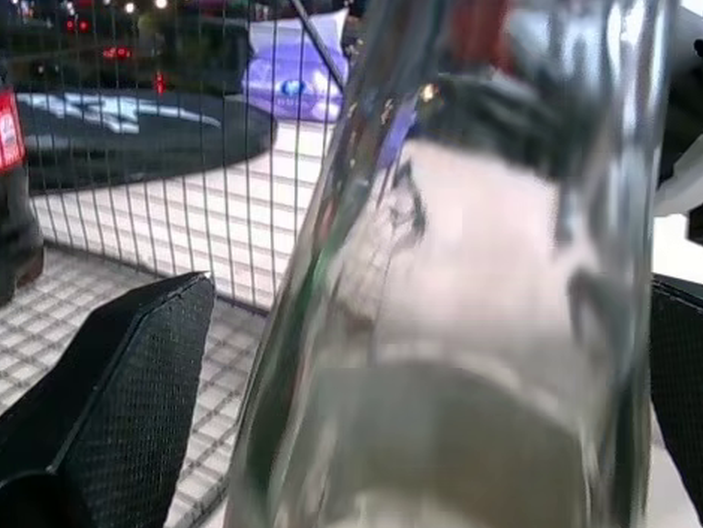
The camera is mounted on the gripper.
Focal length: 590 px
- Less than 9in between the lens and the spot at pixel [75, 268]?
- No.
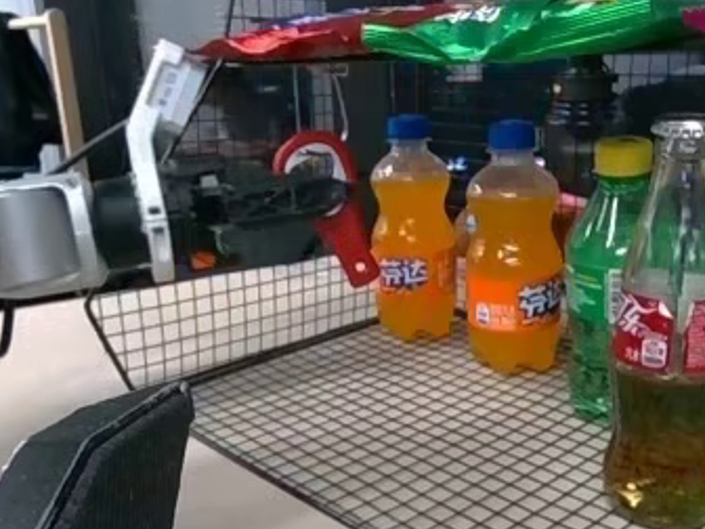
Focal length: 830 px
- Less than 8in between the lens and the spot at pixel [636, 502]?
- No.
